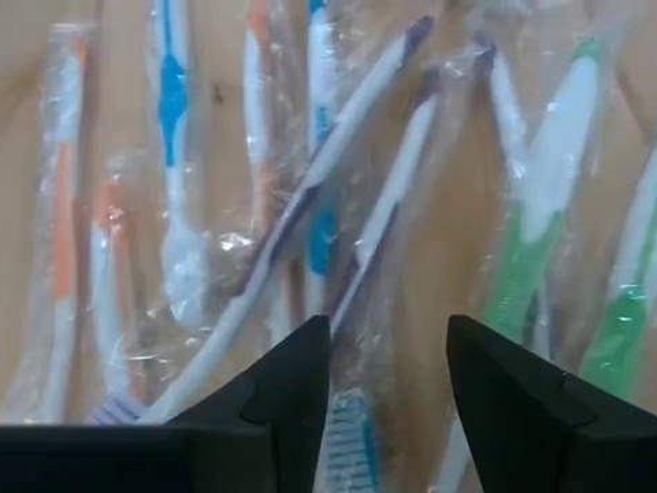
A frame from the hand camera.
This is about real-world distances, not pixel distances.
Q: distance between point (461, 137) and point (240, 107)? approx 8.5 cm
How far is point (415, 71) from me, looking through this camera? About 16.3 cm from the camera.
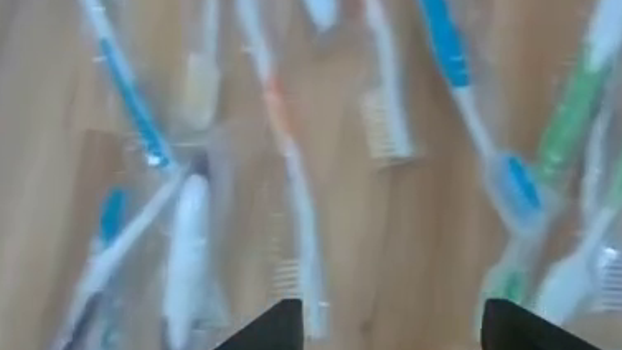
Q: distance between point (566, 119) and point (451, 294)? approx 8.9 cm
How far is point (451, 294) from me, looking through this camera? About 20.2 cm from the camera.
